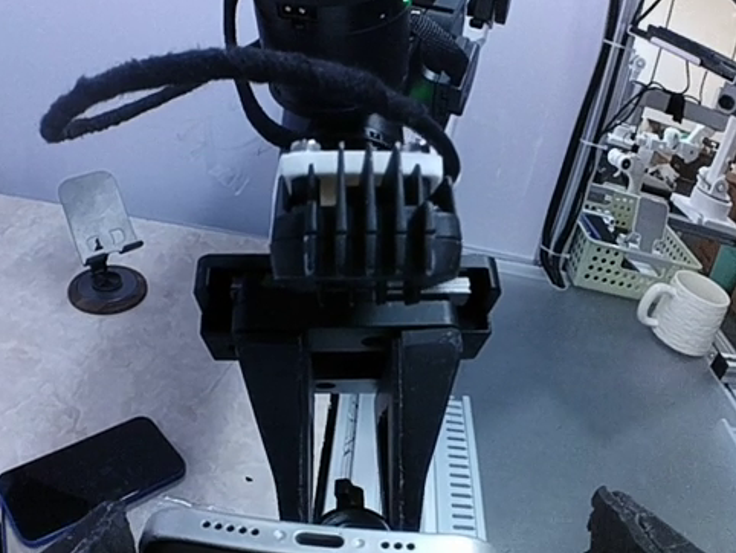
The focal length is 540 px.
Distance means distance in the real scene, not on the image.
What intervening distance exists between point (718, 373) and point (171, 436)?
0.673 meters

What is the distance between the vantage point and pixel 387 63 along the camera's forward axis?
0.589ft

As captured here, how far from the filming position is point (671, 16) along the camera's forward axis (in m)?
3.676

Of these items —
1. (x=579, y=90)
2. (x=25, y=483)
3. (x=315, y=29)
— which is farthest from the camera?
(x=579, y=90)

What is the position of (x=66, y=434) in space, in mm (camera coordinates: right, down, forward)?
(-250, 133, 389)

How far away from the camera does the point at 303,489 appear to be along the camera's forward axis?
15.0cm

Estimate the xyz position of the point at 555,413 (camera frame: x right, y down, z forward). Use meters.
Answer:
(0.193, 0.141, 0.525)

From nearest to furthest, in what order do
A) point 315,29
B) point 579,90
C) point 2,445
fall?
point 315,29 → point 2,445 → point 579,90

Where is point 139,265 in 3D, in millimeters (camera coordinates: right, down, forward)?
(-280, -13, 623)

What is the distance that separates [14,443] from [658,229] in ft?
3.090

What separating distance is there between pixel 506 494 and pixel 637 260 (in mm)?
462

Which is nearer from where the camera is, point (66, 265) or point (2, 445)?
point (2, 445)

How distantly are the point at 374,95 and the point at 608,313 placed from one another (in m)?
0.710

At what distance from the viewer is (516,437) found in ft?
1.596

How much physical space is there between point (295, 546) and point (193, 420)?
383 mm

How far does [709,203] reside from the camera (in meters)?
1.110

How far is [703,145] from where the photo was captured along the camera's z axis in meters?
1.060

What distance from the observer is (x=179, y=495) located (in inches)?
14.54

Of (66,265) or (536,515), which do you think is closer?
(536,515)

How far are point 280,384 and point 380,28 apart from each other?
0.384 ft

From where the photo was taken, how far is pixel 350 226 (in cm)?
9.2

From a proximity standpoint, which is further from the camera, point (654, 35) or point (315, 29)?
point (654, 35)

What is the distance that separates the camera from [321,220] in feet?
0.303
